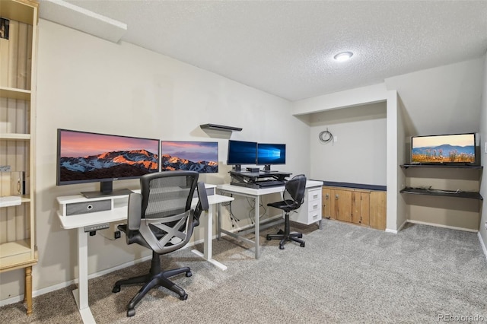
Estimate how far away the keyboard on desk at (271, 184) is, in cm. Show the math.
Edge pixels: (258, 185), (285, 182)
Real size ≈ 35.8 cm
Size in the image = √((285 − 258)² + (185 − 182)²) = 27 px
Focal length ≈ 230 px
Distance from the camera = focal length × real size / size in the image = 230 × 35.8 / 27 = 305.0 cm
